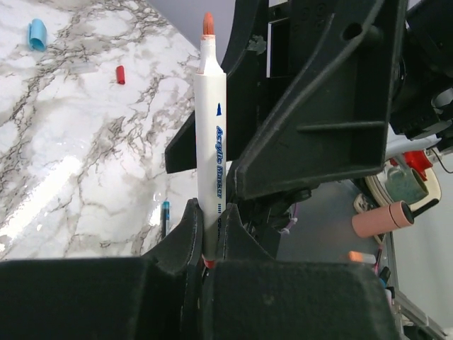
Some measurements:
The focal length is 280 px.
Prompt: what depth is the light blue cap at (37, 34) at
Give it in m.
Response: 0.382 meters or so.

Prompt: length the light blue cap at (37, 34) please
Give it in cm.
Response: My estimate is 4.4 centimeters.

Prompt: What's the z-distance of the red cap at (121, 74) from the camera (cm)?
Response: 46.6 centimeters, roughly.

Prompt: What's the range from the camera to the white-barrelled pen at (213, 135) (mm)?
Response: It's about 110 millimeters away.

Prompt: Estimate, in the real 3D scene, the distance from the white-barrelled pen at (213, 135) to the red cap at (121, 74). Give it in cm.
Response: My estimate is 42.5 centimeters.

